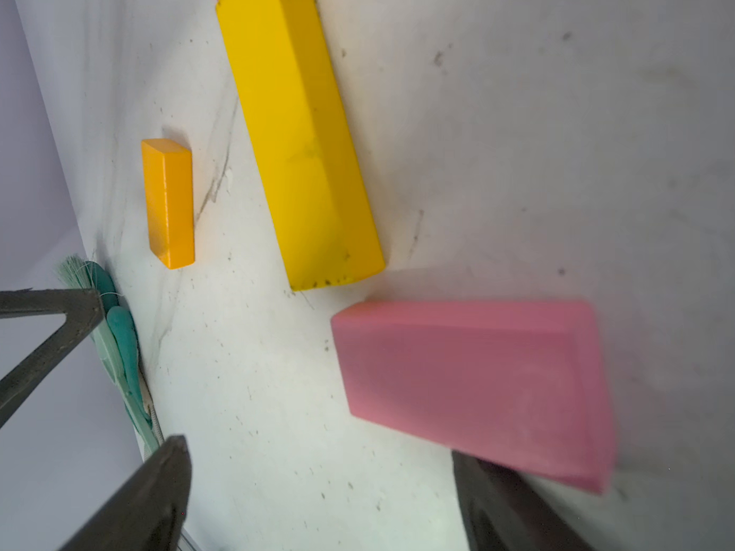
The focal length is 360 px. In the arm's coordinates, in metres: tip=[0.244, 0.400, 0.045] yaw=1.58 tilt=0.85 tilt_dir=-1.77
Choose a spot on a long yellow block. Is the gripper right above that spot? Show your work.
Long yellow block: pixel (296, 113)
Going straight down, the gripper lands at: (362, 421)
Gap right in the image ≈ -0.027 m
Gap up in the image ≈ 0.080 m
Image right, in the arm's axes = (cos(yaw), sin(yaw)) = (cos(1.58), sin(1.58)) = (-0.009, 1.000)
Image up, in the arm's axes = (-sin(yaw), cos(yaw)) = (-1.000, -0.009)
Move = gap right * image right + gap up * image up = -0.027 * (-0.009, 1.000) + 0.080 * (-1.000, -0.009) = (-0.080, -0.028) m
New position = tip + move = (0.244, 0.400) + (-0.080, -0.028) = (0.164, 0.372) m
Length of the move = sqrt((-0.080)^2 + (-0.028)^2) = 0.085 m
Lined up (within 0.02 m)? 0.085 >= 0.02, so no
